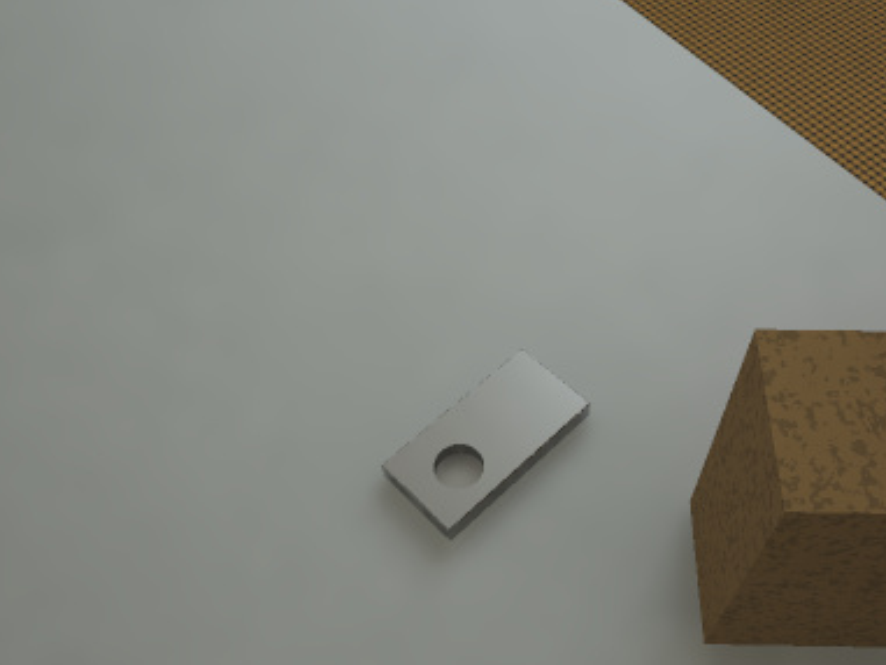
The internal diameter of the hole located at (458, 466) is 1.7cm.
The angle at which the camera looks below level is 54 degrees.
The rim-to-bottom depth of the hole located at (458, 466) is 0.6cm.
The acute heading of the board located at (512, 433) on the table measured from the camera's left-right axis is 42 degrees.
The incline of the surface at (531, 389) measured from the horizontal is 0 degrees.
